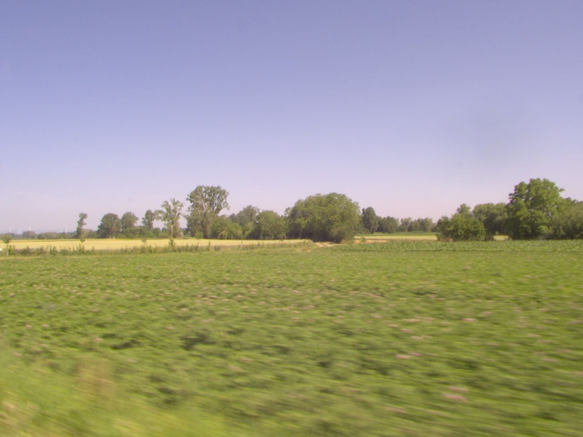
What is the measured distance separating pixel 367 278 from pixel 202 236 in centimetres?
6187

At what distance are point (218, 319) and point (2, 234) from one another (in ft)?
195

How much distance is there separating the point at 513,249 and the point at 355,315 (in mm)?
49074

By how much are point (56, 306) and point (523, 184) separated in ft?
266

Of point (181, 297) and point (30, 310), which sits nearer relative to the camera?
point (30, 310)

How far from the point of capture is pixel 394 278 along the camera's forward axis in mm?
20192

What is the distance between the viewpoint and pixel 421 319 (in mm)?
10075

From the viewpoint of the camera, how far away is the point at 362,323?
8.63 metres

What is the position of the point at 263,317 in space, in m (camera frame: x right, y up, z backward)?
(-0.56, -1.85, -9.06)

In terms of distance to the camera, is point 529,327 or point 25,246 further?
point 25,246

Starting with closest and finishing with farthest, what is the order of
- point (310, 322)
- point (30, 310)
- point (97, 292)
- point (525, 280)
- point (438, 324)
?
1. point (310, 322)
2. point (438, 324)
3. point (30, 310)
4. point (97, 292)
5. point (525, 280)

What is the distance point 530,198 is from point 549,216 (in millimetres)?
4815

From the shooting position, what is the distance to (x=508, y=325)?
28.7 feet

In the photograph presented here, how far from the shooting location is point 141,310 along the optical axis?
1028 centimetres

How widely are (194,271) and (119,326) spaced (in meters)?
15.7

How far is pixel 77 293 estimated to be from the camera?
14.1 metres

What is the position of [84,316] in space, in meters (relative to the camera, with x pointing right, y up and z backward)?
(-4.18, -1.90, -9.33)

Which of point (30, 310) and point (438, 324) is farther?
point (30, 310)

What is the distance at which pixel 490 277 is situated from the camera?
20.4 metres

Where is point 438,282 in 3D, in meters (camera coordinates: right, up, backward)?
(5.49, -2.30, -17.59)

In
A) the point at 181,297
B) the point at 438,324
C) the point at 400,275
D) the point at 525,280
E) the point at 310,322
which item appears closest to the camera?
the point at 310,322

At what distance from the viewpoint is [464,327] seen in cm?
837

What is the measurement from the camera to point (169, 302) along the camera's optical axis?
12034 millimetres
